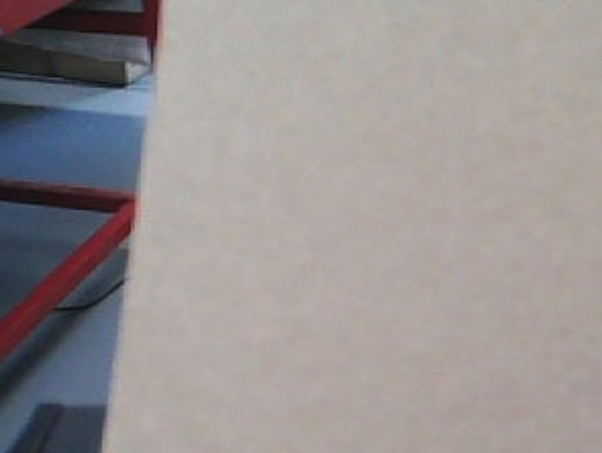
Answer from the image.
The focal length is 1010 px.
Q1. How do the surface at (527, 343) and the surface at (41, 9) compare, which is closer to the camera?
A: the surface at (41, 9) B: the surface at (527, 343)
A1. B

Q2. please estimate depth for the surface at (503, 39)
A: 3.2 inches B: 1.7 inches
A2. A

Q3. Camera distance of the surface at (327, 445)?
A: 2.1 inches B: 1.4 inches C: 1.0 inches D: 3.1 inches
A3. D

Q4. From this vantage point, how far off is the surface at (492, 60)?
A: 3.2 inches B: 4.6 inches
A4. A

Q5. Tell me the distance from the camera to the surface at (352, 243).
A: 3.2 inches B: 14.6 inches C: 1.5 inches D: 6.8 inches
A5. A

